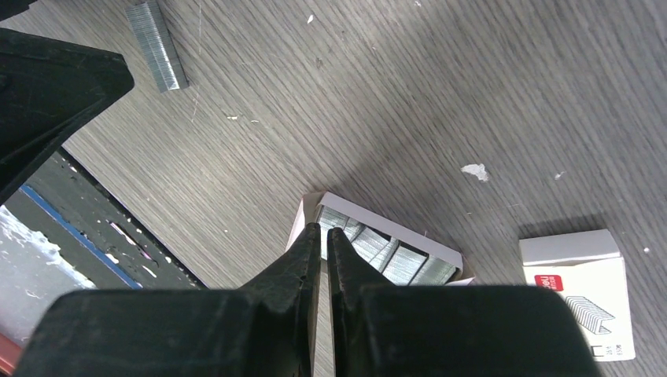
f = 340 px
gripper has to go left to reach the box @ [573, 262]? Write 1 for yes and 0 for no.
0
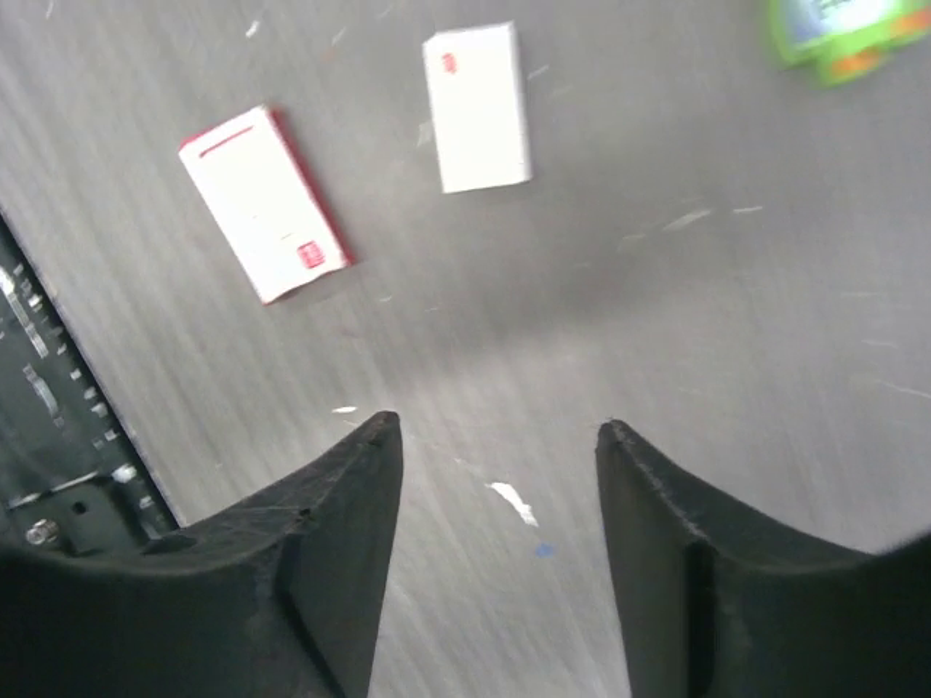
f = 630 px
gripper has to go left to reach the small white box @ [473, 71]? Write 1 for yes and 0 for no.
1
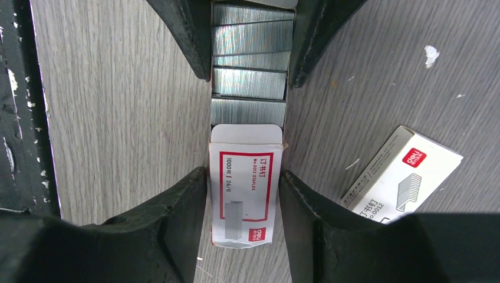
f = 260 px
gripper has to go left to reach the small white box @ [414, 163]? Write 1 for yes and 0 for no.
0
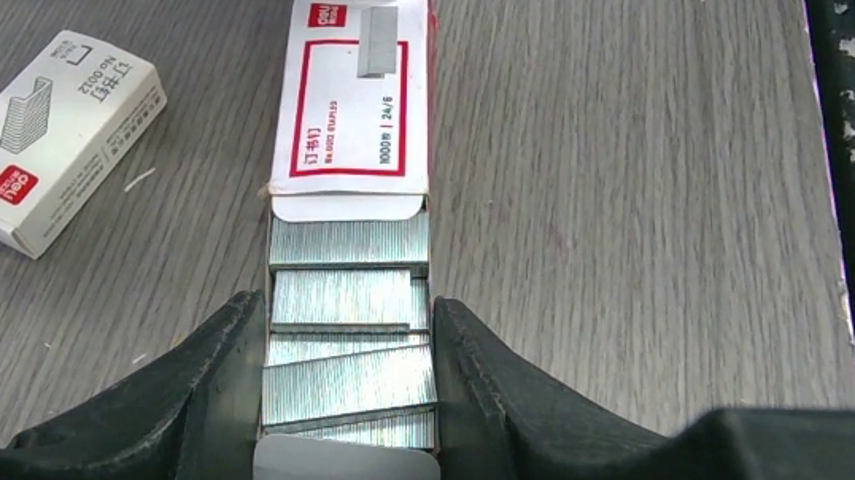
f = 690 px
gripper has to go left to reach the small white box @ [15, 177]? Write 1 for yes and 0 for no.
1
